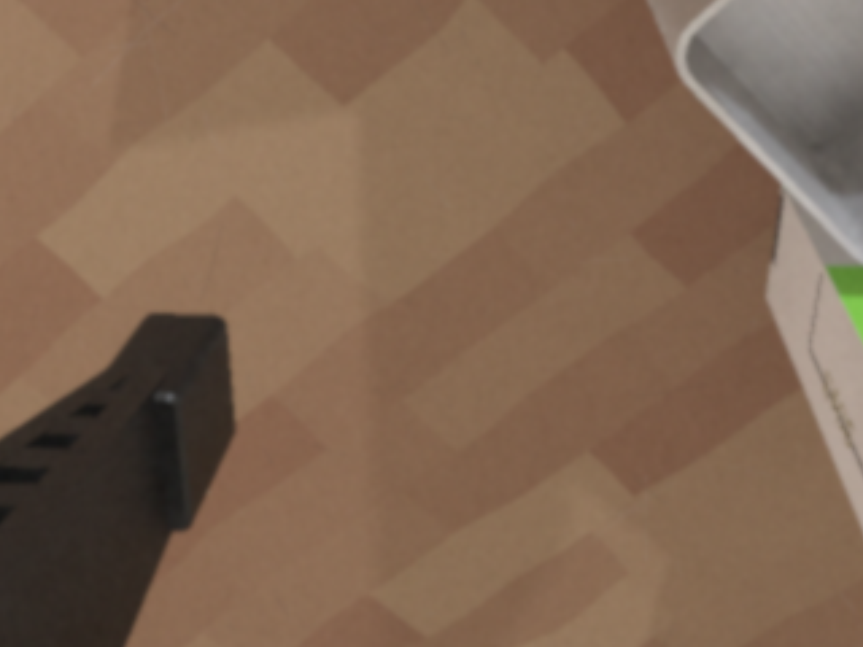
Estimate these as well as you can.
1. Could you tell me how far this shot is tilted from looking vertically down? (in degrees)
33
